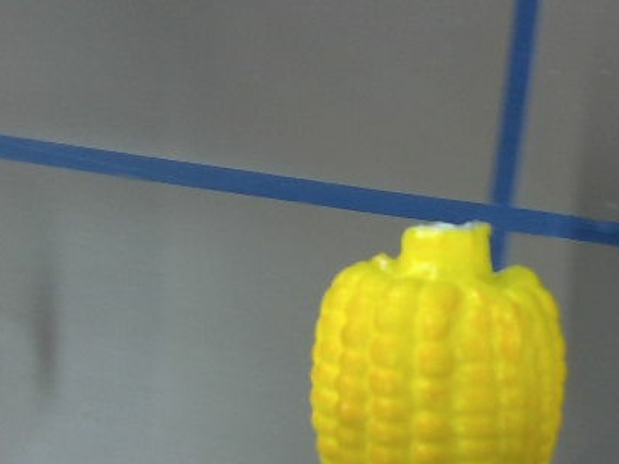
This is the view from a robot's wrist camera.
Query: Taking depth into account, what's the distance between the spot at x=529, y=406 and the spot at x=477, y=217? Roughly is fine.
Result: 6 inches
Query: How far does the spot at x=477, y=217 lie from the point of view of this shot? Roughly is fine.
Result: 11 inches
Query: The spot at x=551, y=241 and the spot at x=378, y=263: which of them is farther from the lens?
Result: The spot at x=551, y=241
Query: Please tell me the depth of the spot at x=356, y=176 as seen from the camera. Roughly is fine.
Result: 12 inches
